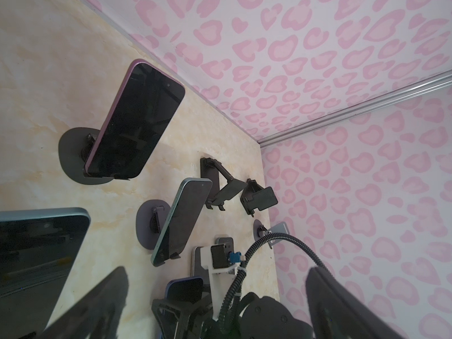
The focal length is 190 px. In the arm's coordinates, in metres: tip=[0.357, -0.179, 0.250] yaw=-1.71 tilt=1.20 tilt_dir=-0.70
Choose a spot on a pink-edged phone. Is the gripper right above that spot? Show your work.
Pink-edged phone: pixel (149, 97)
Where the gripper would land: (48, 272)
Gap right in the picture ≈ 0.000 m
Gap up in the picture ≈ 0.166 m
Picture right, in the arm's axes = (cos(yaw), sin(yaw)) = (cos(-1.71), sin(-1.71)) = (-0.139, -0.990)
Picture up, in the arm's axes = (-sin(yaw), cos(yaw)) = (0.990, -0.139)
Move = gap right × picture right + gap up × picture up = 0.000 × (-0.139, -0.990) + 0.166 × (0.990, -0.139) = (0.164, -0.023) m
New position = tip + move = (0.357, -0.179) + (0.164, -0.023) = (0.521, -0.202) m
Length of the move = √(0.164² + (-0.023)²) = 0.166 m
Lined up (within 0.02 m)? 0.166 ≥ 0.02, so no
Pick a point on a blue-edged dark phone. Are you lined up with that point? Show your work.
Blue-edged dark phone: pixel (189, 202)
Where the gripper would land: (48, 272)
Gap right in the picture ≈ 0.124 m
Gap up in the picture ≈ 0.089 m
Picture right, in the arm's axes = (cos(yaw), sin(yaw)) = (cos(-1.71), sin(-1.71)) = (-0.139, -0.990)
Picture up, in the arm's axes = (-sin(yaw), cos(yaw)) = (0.990, -0.139)
Move = gap right × picture right + gap up × picture up = 0.124 × (-0.139, -0.990) + 0.089 × (0.990, -0.139) = (0.071, -0.135) m
New position = tip + move = (0.357, -0.179) + (0.071, -0.135) = (0.428, -0.314) m
Length of the move = √(0.071² + (-0.135)²) = 0.153 m
Lined up (within 0.02 m)? 0.153 ≥ 0.02, so no
